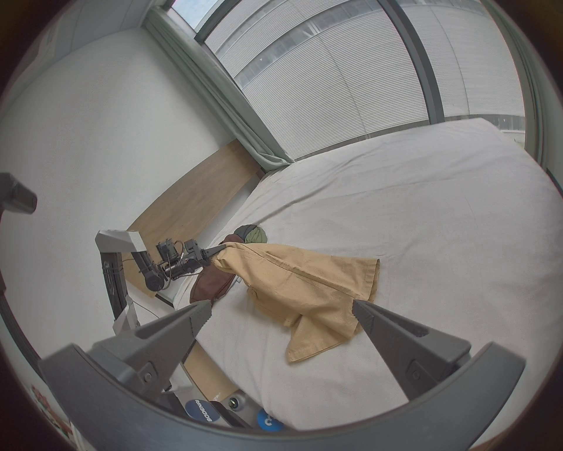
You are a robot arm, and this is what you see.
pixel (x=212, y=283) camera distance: 61.3 centimetres
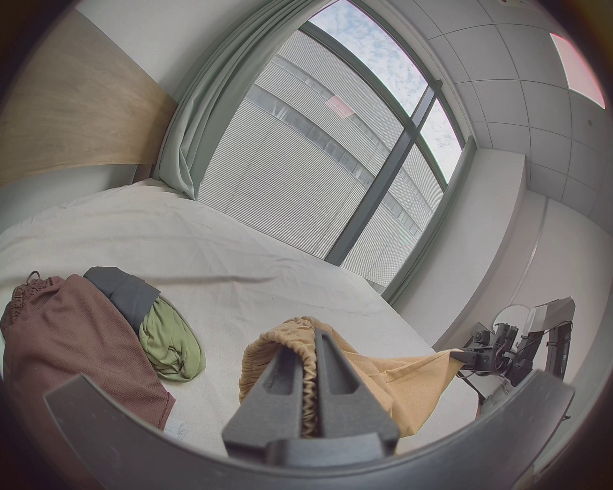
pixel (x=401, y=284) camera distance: 184.5 centimetres
